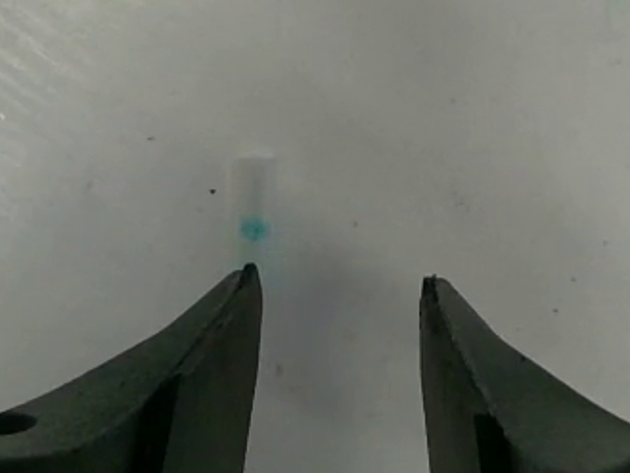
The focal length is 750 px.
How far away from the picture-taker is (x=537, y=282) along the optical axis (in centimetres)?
25.1

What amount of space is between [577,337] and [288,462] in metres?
0.109

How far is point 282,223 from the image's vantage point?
0.223 m

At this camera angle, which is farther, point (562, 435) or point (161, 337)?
point (161, 337)

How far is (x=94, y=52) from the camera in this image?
0.652ft

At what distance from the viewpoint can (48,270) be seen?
8.20 inches

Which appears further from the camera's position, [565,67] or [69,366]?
[565,67]

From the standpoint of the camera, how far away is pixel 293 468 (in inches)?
9.52

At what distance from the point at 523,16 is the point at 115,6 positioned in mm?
122

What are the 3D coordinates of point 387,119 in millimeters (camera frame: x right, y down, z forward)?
(22, -35, 224)

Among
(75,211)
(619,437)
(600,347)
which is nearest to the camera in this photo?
(619,437)

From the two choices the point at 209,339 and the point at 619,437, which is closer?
the point at 619,437

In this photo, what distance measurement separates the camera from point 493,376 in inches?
3.67

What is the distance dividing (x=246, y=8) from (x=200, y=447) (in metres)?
0.139

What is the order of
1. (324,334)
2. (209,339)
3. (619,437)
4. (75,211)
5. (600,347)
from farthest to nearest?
(600,347), (324,334), (75,211), (209,339), (619,437)

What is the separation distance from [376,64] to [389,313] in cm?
7.8

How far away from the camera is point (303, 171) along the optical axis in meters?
0.221

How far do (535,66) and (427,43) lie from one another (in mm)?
38

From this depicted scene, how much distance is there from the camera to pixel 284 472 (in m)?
0.241

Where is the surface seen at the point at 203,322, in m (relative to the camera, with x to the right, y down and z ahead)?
(-0.017, 0.013, 0.116)

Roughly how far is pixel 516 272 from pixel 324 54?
9.7 cm

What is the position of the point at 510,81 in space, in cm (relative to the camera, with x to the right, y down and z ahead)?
(6.2, -4.9, 23.2)

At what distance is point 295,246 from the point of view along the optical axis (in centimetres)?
22.5
